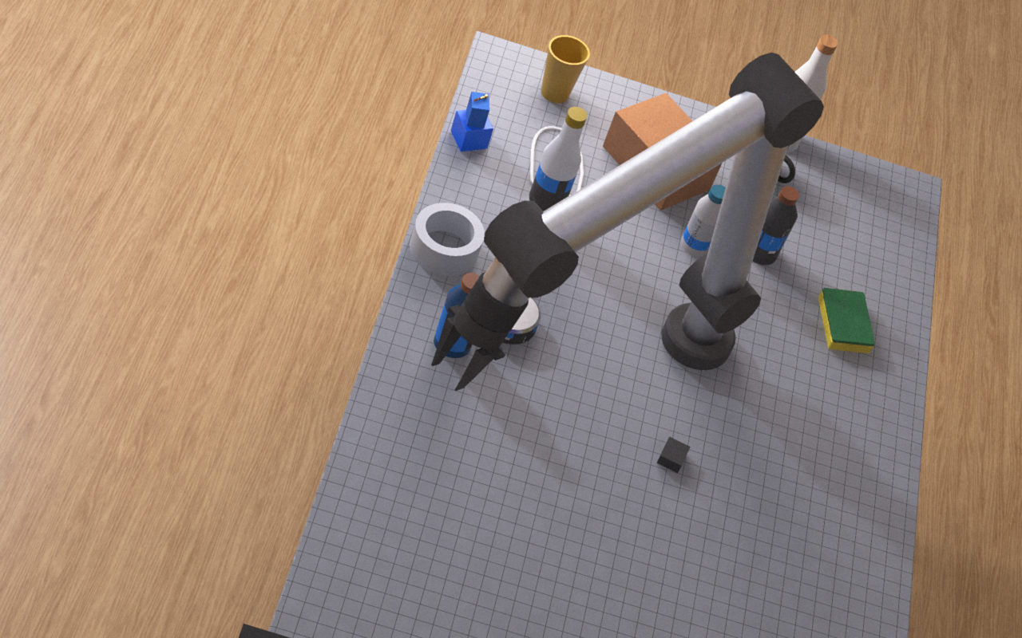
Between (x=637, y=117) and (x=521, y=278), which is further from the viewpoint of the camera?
(x=637, y=117)

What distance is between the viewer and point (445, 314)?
266.8 centimetres

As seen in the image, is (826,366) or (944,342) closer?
(826,366)

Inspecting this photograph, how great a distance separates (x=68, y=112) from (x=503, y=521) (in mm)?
1627

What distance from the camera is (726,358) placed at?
281.6cm

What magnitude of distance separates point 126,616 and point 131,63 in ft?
4.298

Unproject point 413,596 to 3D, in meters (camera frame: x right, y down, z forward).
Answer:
(-0.128, 0.368, 2.450)

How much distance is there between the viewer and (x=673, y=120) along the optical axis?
3.028 m

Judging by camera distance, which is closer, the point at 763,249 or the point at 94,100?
the point at 763,249

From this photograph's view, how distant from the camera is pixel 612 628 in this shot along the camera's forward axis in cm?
248.9

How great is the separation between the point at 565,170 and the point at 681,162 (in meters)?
0.505

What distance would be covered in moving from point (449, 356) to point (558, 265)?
46.0cm

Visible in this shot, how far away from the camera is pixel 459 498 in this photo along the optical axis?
8.416 ft

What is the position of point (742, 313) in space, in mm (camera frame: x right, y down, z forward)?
(342, -8, 2740)

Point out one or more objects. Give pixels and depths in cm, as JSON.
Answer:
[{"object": "bottle", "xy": [559, 163], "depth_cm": 281.3}, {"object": "block", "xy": [673, 454], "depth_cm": 267.2}]

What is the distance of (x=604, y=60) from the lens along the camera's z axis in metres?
4.199

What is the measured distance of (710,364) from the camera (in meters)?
2.799

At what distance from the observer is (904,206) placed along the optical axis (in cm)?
314.6
